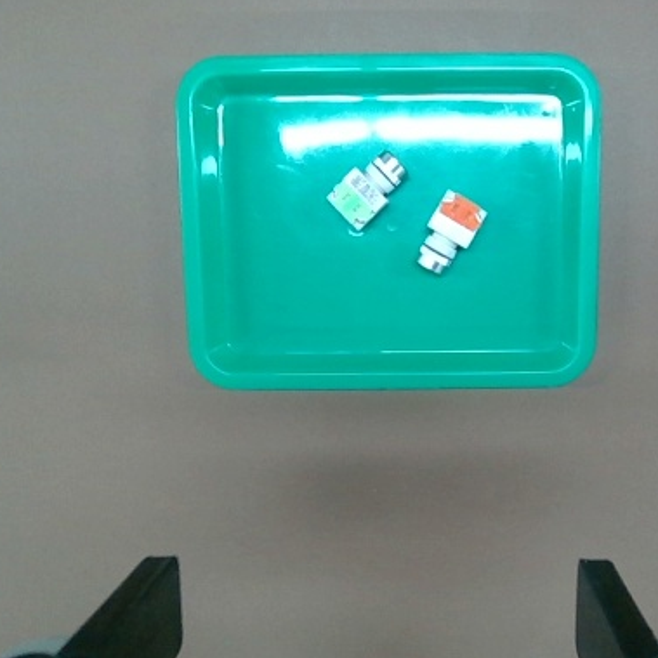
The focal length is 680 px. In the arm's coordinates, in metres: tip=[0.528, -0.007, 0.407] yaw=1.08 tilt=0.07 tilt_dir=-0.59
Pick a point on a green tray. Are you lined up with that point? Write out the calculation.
Green tray: pixel (301, 299)
Spot straight below the gripper: (415, 316)
Gap right in the image ≈ -0.096 m
Gap up in the image ≈ 0.017 m
Image right, in the arm's axes = (cos(yaw), sin(yaw)) = (cos(1.08), sin(1.08)) = (0.471, 0.882)
Image up, in the arm's axes = (-sin(yaw), cos(yaw)) = (-0.882, 0.471)
Move = gap right * image right + gap up * image up = -0.096 * (0.471, 0.882) + 0.017 * (-0.882, 0.471) = (-0.060, -0.077) m
Goal = tip + move = (0.528, -0.007) + (-0.060, -0.077) = (0.468, -0.084) m
Distance to move = sqrt((-0.060)^2 + (-0.077)^2) = 0.098 m
Lined up (within 0.02 m)? 0.098 >= 0.02, so no
